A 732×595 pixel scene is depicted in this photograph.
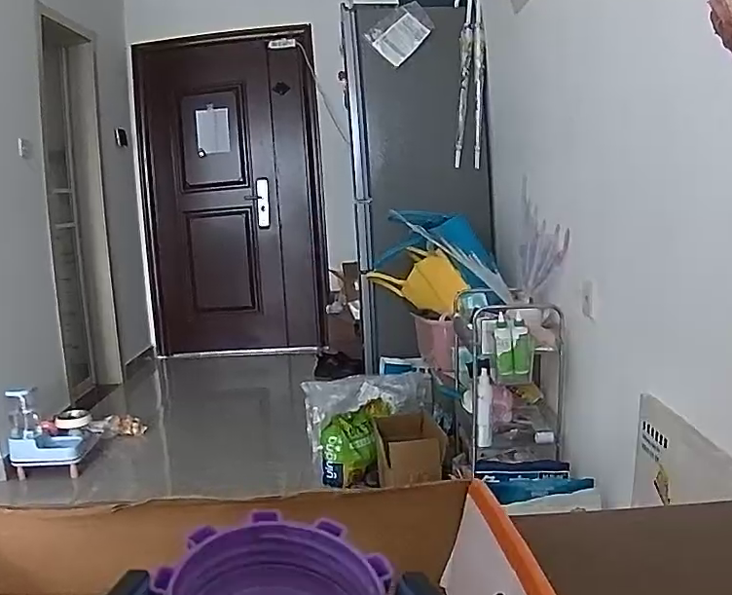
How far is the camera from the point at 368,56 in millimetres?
2843

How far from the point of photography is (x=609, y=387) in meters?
1.600

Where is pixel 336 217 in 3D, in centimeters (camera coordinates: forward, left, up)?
(463.2, 18.3, 51.2)

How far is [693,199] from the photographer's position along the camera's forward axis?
1.153m

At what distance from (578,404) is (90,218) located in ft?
9.650

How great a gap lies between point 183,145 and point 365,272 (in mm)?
2182

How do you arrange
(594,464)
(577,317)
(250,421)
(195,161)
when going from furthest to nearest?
1. (195,161)
2. (250,421)
3. (577,317)
4. (594,464)

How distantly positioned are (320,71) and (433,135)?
6.095 ft

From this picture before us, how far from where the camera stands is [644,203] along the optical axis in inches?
53.98

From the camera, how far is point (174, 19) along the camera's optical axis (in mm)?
4381

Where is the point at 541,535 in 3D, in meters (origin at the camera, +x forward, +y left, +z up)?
(0.462, -0.122, -0.156)

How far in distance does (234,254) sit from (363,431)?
247.2cm

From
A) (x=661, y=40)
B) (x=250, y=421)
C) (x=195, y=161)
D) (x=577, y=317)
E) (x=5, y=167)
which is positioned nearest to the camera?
(x=661, y=40)

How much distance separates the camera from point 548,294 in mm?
2119

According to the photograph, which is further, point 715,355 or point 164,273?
point 164,273

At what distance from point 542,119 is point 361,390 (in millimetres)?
1215

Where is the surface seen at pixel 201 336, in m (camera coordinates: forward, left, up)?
(4.721, 1.082, -0.249)

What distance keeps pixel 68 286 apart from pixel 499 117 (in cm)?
226.5

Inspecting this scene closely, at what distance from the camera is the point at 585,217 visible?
1755mm

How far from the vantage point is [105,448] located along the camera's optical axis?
2975 mm

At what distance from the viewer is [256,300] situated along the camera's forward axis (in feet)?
15.394

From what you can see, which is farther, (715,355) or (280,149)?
(280,149)

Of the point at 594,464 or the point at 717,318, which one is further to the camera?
the point at 594,464
